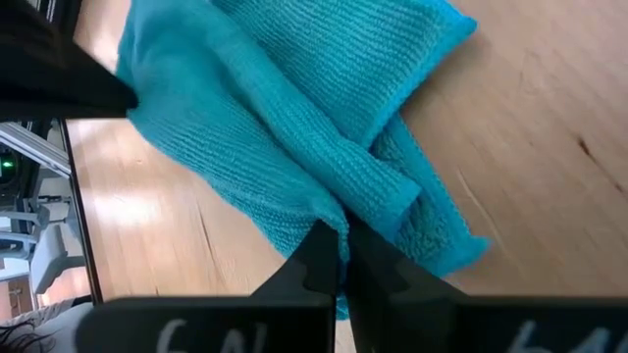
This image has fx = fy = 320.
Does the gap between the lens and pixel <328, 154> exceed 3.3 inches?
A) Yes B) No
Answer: A) Yes
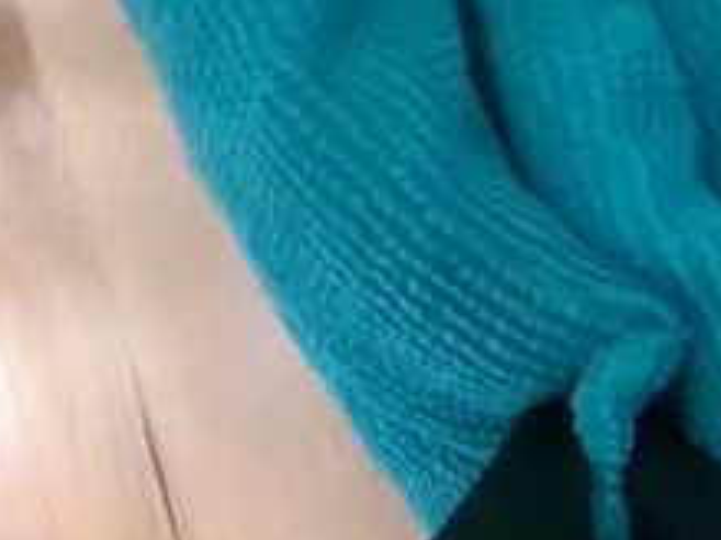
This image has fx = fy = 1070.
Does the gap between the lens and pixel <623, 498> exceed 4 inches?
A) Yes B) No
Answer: B) No
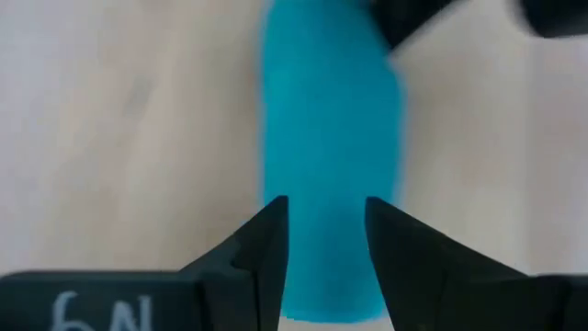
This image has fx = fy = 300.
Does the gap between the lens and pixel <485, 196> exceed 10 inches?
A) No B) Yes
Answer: A) No
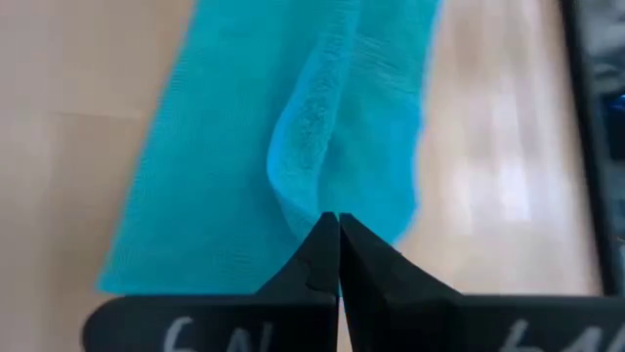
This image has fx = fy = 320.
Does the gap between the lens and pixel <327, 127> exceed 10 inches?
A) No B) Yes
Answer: A) No
